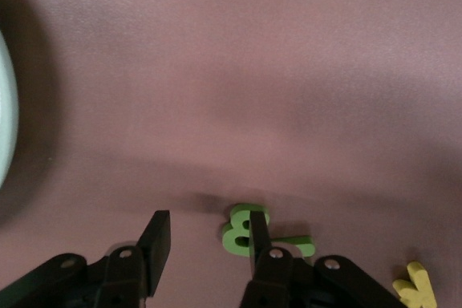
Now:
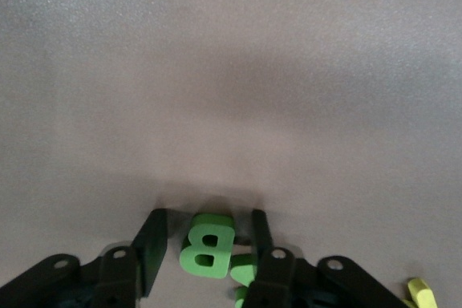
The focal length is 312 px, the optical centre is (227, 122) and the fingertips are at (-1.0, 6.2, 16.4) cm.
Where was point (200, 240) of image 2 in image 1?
[241, 224]
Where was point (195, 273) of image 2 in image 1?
[235, 252]
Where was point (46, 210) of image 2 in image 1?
[113, 197]
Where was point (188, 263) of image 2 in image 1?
[230, 244]
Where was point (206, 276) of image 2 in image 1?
[244, 255]
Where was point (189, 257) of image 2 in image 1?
[230, 238]
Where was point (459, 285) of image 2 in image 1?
[449, 268]
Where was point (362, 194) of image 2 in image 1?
[360, 189]
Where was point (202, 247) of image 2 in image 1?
[242, 230]
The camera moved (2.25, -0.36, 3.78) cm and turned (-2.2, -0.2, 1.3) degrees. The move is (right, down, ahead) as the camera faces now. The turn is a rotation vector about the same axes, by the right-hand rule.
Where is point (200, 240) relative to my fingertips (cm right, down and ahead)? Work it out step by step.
Same point in image 1: (241, 224)
Lens distortion: small
With the camera's turn undone = (241, 224) rotated by (2.2, 0.2, -1.3) degrees = (244, 211)
Shift in x = 244 - 200 = 44 px
Pixels from centre = 244 - 227 = 17 px
Depth = (focal length * move right - pixels from centre * move ahead) / shift = (312 * 2.25 - 17 * 3.78) / 44 = (702 - 64.26) / 44 = 637.74 / 44 = 14.5 cm
Right of the camera = (x - centre x) * depth / focal length = (200 - 227) * 14.5 / 312 = -1.3 cm
Down from the camera = (y - centre y) * depth / focal length = (240 - 122) * 14.5 / 312 = 5.5 cm
Offset = (right, down, depth) - fingertips = (-1.3, 5.5, 14.5) - (-1.0, 6.2, 16.4) = (-0.3, -0.7, -1.9) cm
Between the fingers? yes
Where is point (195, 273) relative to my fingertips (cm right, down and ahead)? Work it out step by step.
Same point in image 1: (235, 252)
Lens distortion: small
With the camera's turn undone = (235, 252) rotated by (2.2, 0.2, -1.3) degrees = (239, 238)
Shift in x = 239 - 195 = 44 px
Pixels from centre = 239 - 227 = 12 px
Depth = (focal length * move right - pixels from centre * move ahead) / shift = (312 * 2.25 - 12 * 3.78) / 44 = (702 - 45.36) / 44 = 656.64 / 44 = 14.9 cm
Right of the camera = (x - centre x) * depth / focal length = (195 - 227) * 14.9 / 312 = -1.5 cm
Down from the camera = (y - centre y) * depth / focal length = (273 - 122) * 14.9 / 312 = 7.2 cm
Offset = (right, down, depth) - fingertips = (-1.5, 7.2, 14.9) - (-1.0, 6.2, 16.4) = (-0.5, 1.0, -1.5) cm
Between the fingers? yes
